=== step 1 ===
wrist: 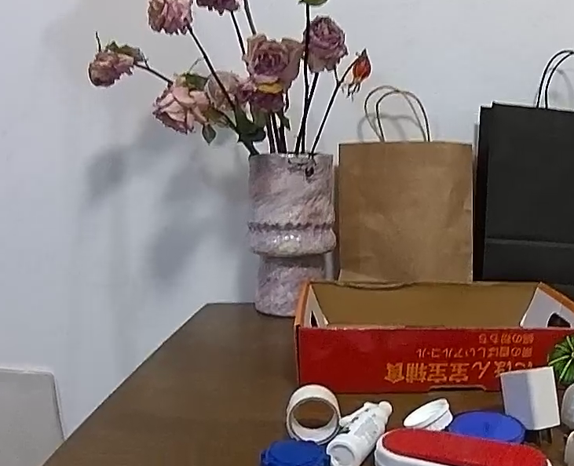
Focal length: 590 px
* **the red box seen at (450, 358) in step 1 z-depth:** 55.7 cm
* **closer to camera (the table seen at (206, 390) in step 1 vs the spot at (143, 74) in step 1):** the table seen at (206, 390) in step 1
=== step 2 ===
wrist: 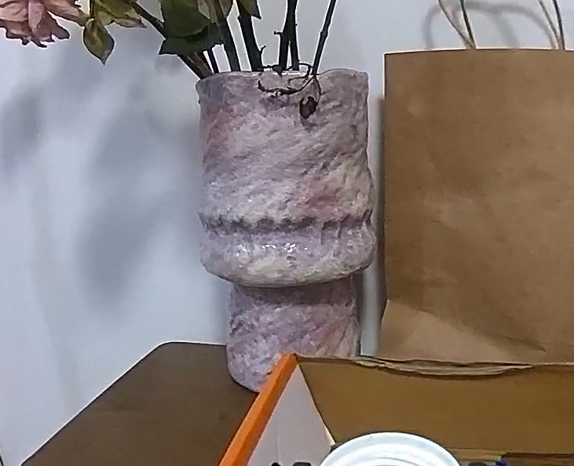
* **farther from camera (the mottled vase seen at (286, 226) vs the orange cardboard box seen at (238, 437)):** the mottled vase
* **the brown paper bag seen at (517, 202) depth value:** 39.6 cm
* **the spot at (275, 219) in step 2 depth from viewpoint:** 39.1 cm
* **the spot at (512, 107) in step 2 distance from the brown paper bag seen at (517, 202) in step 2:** 7.1 cm
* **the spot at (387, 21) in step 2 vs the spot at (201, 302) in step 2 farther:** the spot at (201, 302) in step 2
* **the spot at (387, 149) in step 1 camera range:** 88.3 cm
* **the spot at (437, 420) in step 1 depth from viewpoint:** 45.2 cm
